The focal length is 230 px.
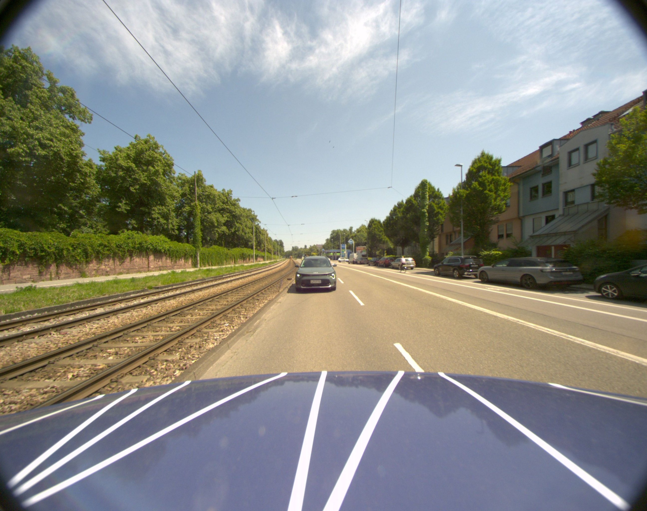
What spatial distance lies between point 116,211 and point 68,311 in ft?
80.5

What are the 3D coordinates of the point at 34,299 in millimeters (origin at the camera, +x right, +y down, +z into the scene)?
(-10064, 1425, 7870)

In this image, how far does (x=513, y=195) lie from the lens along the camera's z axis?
21.7 meters

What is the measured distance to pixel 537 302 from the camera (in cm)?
813

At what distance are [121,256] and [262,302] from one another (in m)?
17.1

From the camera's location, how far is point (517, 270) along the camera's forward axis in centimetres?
1182

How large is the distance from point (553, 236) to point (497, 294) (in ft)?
31.5

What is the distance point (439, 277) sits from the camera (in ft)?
63.3

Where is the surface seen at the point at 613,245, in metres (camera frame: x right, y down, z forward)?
(14.06, -0.63, 11.06)

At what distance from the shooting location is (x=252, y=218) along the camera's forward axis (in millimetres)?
71147

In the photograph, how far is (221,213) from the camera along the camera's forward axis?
155 feet

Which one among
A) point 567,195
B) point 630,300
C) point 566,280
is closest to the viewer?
point 630,300

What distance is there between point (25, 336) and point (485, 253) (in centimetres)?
2473

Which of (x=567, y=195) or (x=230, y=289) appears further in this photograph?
(x=567, y=195)

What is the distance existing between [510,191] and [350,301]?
76.2ft

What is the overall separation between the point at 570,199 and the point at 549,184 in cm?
295

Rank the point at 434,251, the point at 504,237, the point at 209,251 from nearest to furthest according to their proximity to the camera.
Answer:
1. the point at 504,237
2. the point at 209,251
3. the point at 434,251

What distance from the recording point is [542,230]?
54.4 feet

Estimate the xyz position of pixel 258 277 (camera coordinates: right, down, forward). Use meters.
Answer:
(-5.57, 1.64, 19.21)

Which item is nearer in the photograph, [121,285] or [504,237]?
[121,285]

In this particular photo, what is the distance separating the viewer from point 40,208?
16.1 metres

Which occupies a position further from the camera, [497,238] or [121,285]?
[497,238]

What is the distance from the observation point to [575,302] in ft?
27.8
